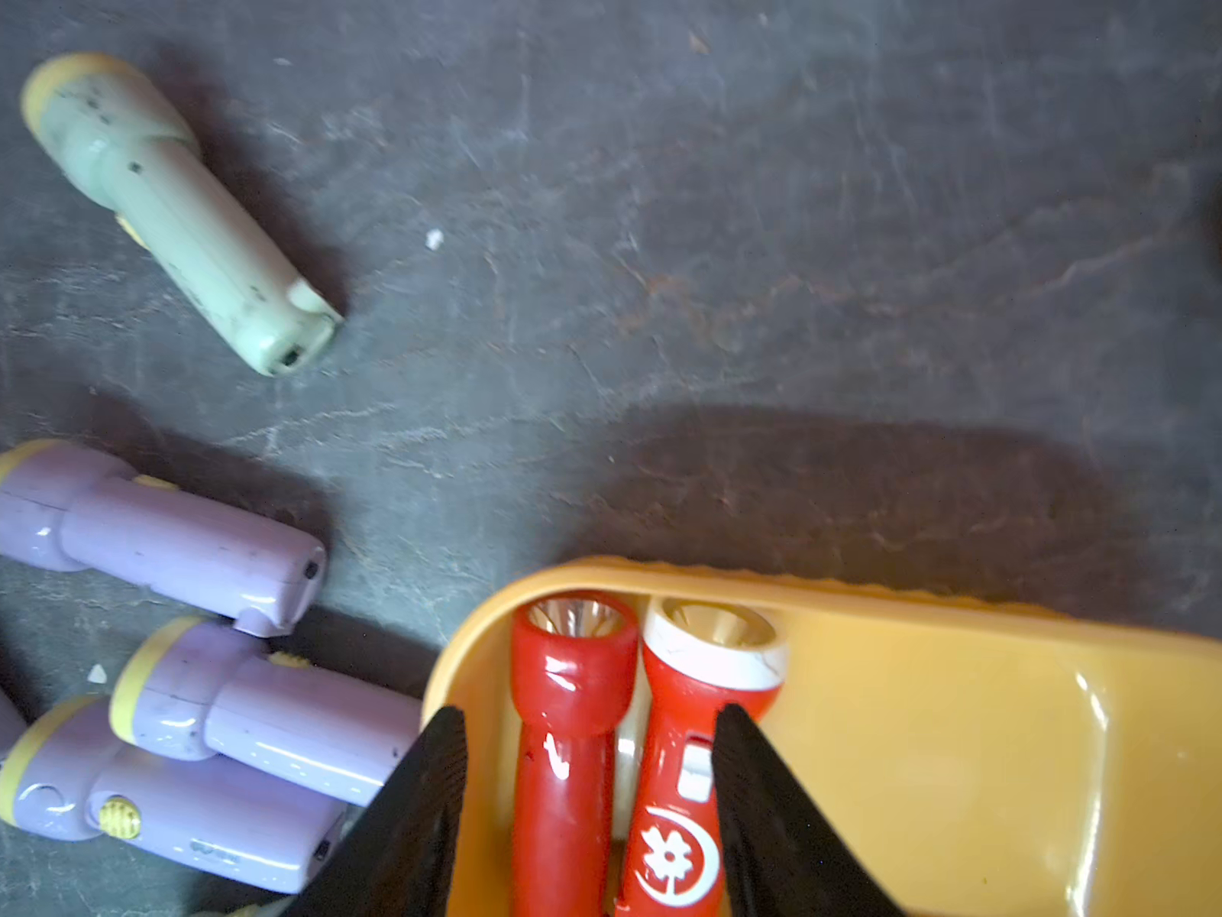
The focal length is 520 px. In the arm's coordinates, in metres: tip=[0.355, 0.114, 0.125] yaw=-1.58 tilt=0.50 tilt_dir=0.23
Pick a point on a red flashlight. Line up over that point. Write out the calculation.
Red flashlight: at (572, 641)
Spot straight below the gripper: (614, 619)
Gap right in the picture ≈ -0.013 m
Gap up in the picture ≈ -0.005 m
Picture right, in the arm's axes = (cos(yaw), sin(yaw)) = (cos(-1.58), sin(-1.58)) = (-0.009, -1.000)
Picture up, in the arm's axes = (-sin(yaw), cos(yaw)) = (1.000, -0.009)
Move = gap right × picture right + gap up × picture up = -0.013 × (-0.009, -1.000) + (-0.005) × (1.000, -0.009) = (-0.005, 0.013) m
Target = tip + move = (0.355, 0.114) + (-0.005, 0.013) = (0.350, 0.127) m
Distance to move = √((-0.005)² + 0.013²) = 0.014 m
Lined up before the move (within 0.02 m)? 0.014 < 0.02, so yes
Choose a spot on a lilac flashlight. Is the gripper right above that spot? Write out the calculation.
Lilac flashlight: at (63, 507)
Spot straight below the gripper: (614, 619)
Gap right in the picture ≈ -0.204 m
Gap up in the picture ≈ 0.030 m
Picture right, in the arm's axes = (cos(yaw), sin(yaw)) = (cos(-1.58), sin(-1.58)) = (-0.009, -1.000)
Picture up, in the arm's axes = (-sin(yaw), cos(yaw)) = (1.000, -0.009)
Move = gap right × picture right + gap up × picture up = -0.204 × (-0.009, -1.000) + 0.030 × (1.000, -0.009) = (0.032, 0.204) m
Target = tip + move = (0.355, 0.114) + (0.032, 0.204) = (0.387, 0.318) m
Distance to move = √(0.032² + 0.204²) = 0.206 m
Lined up (within 0.02 m)? 0.206 ≥ 0.02, so no
